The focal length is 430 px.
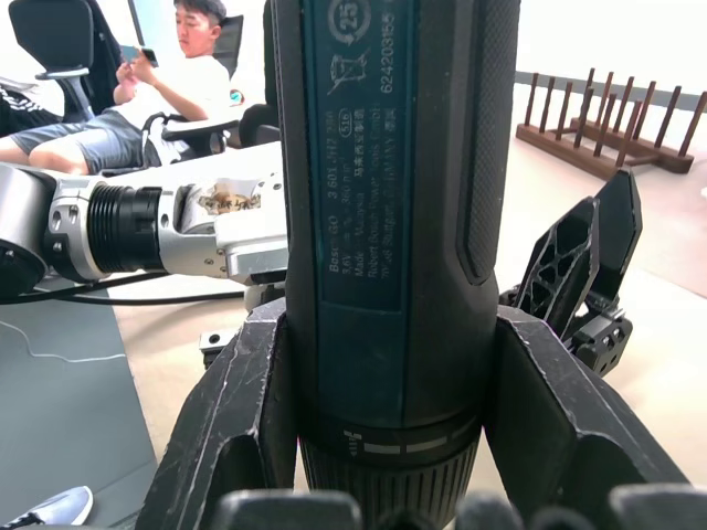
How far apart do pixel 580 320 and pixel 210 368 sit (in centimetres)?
21.5

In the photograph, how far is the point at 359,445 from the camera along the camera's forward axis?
0.249 ft

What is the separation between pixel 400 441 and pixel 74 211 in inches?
9.89

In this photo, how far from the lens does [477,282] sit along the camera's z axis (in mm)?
68

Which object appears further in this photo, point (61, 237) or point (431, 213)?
point (61, 237)

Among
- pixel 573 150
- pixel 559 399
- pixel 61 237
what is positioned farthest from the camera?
pixel 573 150

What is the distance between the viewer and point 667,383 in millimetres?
259

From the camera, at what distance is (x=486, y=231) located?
6.6 centimetres

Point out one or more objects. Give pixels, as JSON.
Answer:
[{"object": "office chair", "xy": [60, 49]}, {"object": "seated person", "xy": [166, 94]}]

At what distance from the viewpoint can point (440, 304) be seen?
0.07 meters

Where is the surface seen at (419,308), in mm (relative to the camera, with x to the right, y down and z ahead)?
(10, 7, 66)

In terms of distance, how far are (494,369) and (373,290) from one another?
3.2 cm

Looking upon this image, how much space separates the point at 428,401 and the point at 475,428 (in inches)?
0.63

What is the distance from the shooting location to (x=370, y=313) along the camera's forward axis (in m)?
0.07

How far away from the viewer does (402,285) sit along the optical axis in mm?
64

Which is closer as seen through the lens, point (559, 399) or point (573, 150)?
point (559, 399)

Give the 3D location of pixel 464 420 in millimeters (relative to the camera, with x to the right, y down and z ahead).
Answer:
(20, 28, 77)

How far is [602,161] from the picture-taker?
1.690 feet
